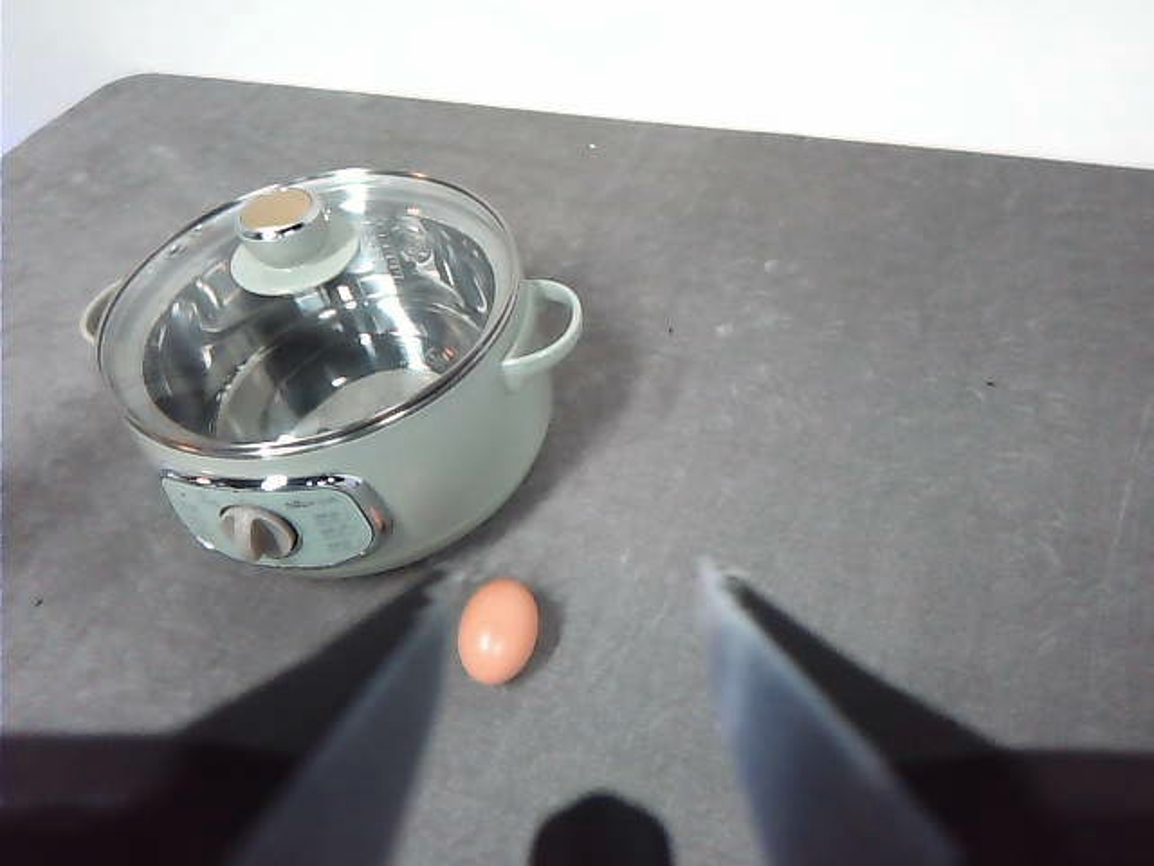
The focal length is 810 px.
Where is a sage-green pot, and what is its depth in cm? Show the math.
Position in the image: (442, 462)
Edge pixels: (157, 470), (521, 274)
Span in pixels = √((521 - 157)² + (470 - 274)²) = 413 px
Real span ≈ 21.6 cm
Distance = focal length · real span / span in pixels = 810 · 21.6 / 413 = 42.4 cm
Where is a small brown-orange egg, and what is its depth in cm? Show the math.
Position in the image: (500, 630)
Edge pixels: (499, 580), (499, 684)
Span in pixels = 684 - 580 = 104 px
Real span ≈ 5.5 cm
Distance = focal length · real span / span in pixels = 810 · 5.5 / 104 = 42.8 cm
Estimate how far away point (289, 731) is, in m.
0.078
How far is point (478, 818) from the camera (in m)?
0.403
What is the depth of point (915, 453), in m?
0.514
